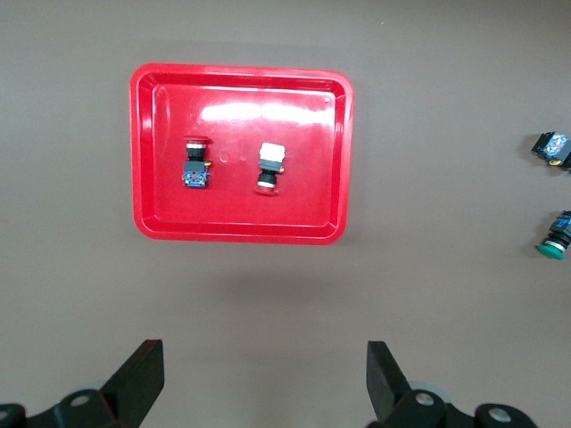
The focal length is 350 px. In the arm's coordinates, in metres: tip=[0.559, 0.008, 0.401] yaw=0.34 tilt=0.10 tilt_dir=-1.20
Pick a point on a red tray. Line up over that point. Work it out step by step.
Red tray: pixel (243, 107)
Where the gripper would land: (281, 209)
Gap right in the picture ~ -0.055 m
Gap up in the picture ~ 0.162 m
Picture right, in the arm's axes = (cos(yaw), sin(yaw)) = (cos(0.34), sin(0.34)) = (0.943, 0.333)
Picture up, in the arm's axes = (-sin(yaw), cos(yaw)) = (-0.333, 0.943)
Move = gap right * picture right + gap up * picture up = -0.055 * (0.943, 0.333) + 0.162 * (-0.333, 0.943) = (-0.106, 0.134) m
New position = tip + move = (0.559, 0.008) + (-0.106, 0.134) = (0.453, 0.142) m
Distance to move = sqrt((-0.106)**2 + 0.134**2) = 0.171 m
Already lined up (within 0.02 m)? 0.171 >= 0.02, so no
